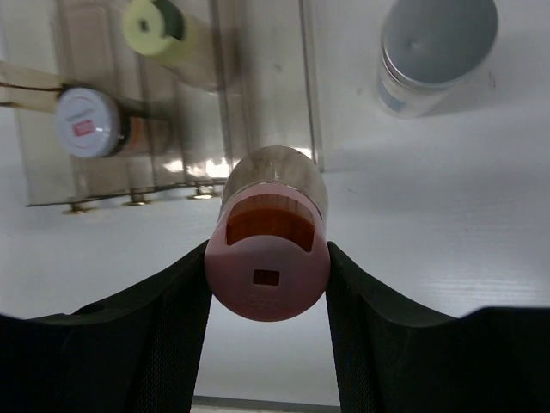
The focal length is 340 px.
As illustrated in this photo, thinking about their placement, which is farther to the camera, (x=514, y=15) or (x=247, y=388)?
(x=247, y=388)

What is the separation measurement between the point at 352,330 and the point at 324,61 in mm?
306

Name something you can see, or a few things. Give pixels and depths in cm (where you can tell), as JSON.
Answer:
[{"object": "white-lidded brown jar", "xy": [86, 124], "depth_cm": 29.7}, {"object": "clear rack", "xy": [265, 103]}, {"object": "grey-lidded jar", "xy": [437, 47], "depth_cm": 18.0}, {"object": "cream jar", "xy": [153, 26], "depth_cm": 25.7}, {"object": "pink jar", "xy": [267, 267], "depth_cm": 12.1}]

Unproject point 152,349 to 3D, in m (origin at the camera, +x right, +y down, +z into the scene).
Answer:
(-0.031, 0.035, 0.081)

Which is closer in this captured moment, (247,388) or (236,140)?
(236,140)

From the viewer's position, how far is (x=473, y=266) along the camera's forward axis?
0.329 m

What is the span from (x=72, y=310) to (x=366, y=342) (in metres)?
0.503

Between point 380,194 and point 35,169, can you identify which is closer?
point 380,194

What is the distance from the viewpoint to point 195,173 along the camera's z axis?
38.6 cm

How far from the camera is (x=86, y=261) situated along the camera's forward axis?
0.440 metres

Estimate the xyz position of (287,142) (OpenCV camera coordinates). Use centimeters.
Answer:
(0.5, -6.5, 35.7)

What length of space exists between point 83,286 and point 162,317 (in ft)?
1.430

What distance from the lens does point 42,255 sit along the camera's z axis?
45.6 cm

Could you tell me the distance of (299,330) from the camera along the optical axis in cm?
38.2

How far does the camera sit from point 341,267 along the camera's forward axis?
0.110 meters

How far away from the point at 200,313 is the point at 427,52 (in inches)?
6.84

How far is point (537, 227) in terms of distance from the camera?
12.26 inches

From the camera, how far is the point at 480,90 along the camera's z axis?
0.308 meters
